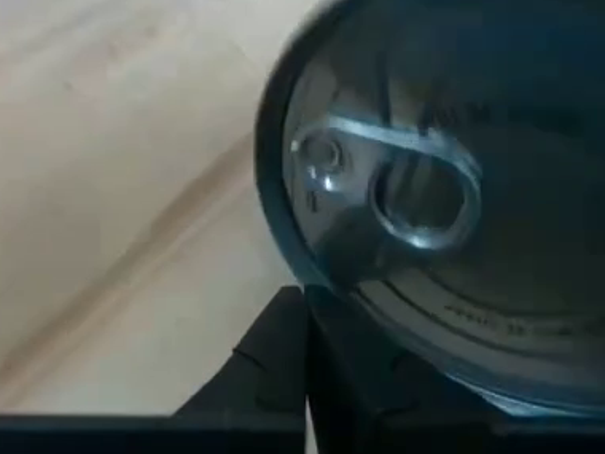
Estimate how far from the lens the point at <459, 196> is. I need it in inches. 5 inches
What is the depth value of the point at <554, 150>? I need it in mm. 114 millimeters
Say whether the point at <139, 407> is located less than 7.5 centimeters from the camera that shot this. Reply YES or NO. NO
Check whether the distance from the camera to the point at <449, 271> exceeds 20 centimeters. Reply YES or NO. NO
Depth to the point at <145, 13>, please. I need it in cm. 12 centimeters
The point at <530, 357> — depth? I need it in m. 0.12 meters
